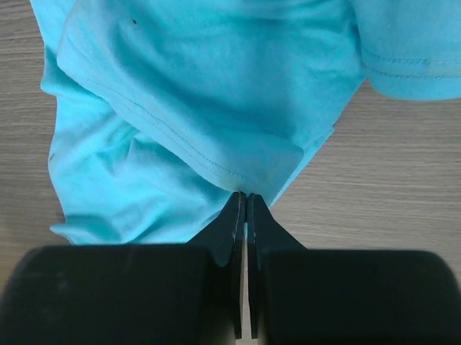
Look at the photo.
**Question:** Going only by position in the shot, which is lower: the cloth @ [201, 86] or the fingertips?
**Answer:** The fingertips are lower in the shot.

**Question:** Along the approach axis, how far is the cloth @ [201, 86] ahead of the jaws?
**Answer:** About 6 cm.

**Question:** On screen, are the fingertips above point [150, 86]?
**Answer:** No.

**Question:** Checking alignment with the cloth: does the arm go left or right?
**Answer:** Left, no doubt.

